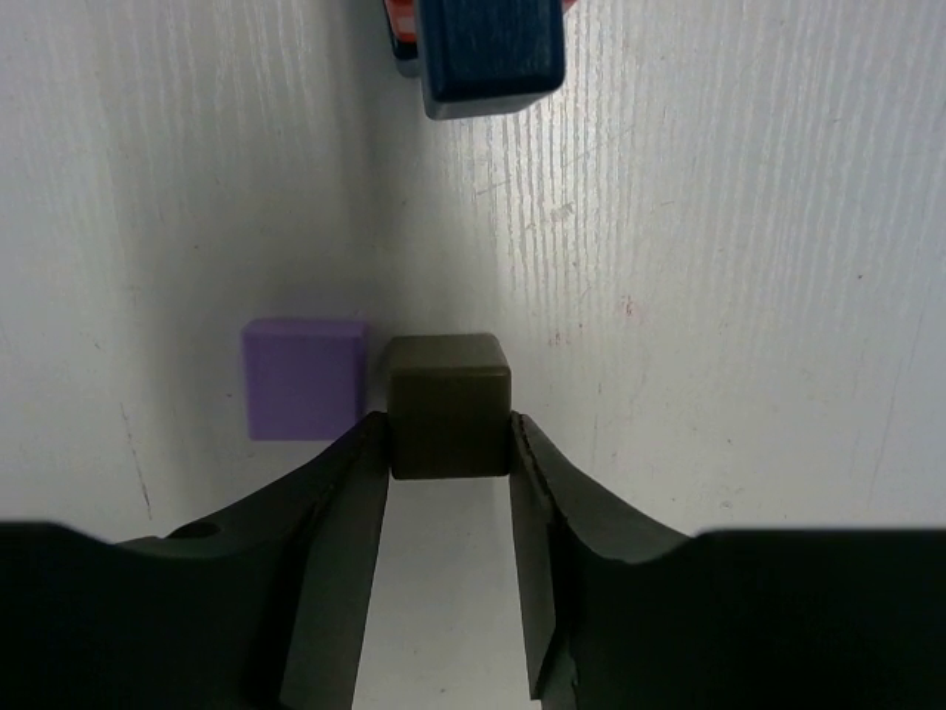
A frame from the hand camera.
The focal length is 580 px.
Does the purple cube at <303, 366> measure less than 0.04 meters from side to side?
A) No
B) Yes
B) Yes
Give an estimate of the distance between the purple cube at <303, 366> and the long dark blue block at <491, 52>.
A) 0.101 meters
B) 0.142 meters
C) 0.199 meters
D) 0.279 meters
A) 0.101 meters
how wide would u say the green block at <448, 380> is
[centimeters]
2.9 centimeters
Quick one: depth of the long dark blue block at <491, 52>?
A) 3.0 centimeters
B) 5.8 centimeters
B) 5.8 centimeters
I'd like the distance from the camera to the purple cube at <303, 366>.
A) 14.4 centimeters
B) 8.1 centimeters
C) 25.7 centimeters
A) 14.4 centimeters
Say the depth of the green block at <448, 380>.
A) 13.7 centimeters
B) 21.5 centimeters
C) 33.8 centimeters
A) 13.7 centimeters
